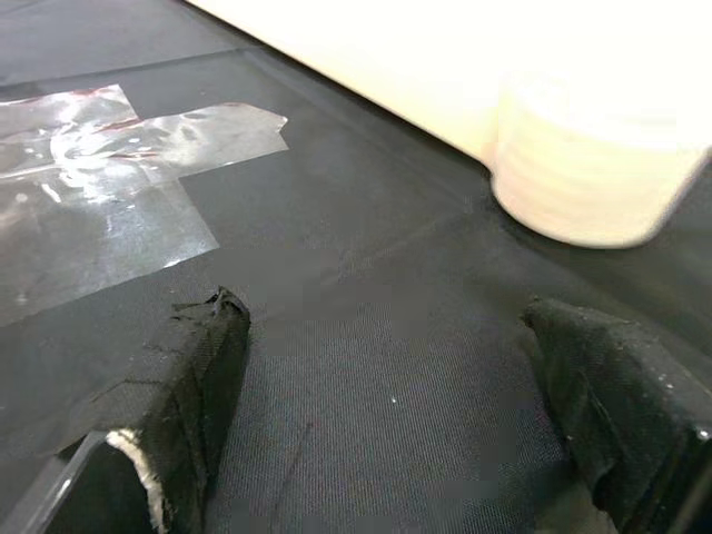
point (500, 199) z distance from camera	178 millimetres
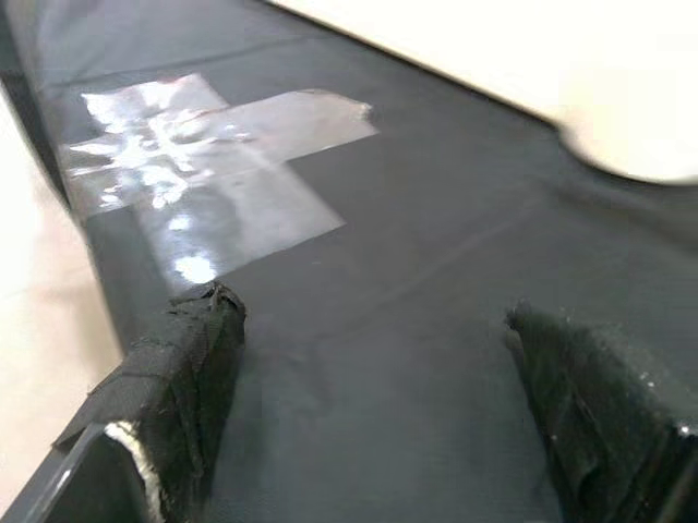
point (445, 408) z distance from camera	104 millimetres
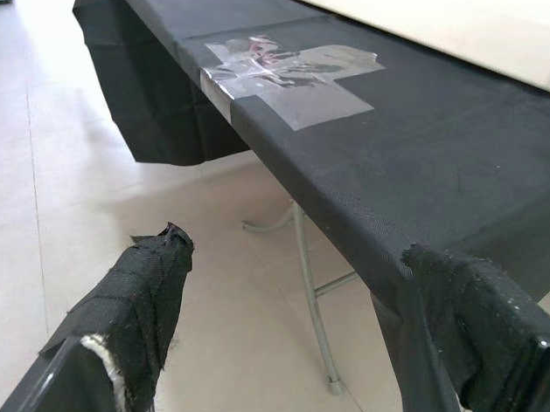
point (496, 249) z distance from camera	180 millimetres
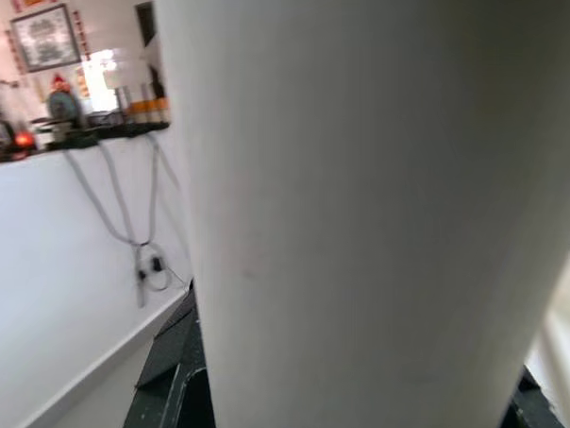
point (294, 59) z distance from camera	41 millimetres
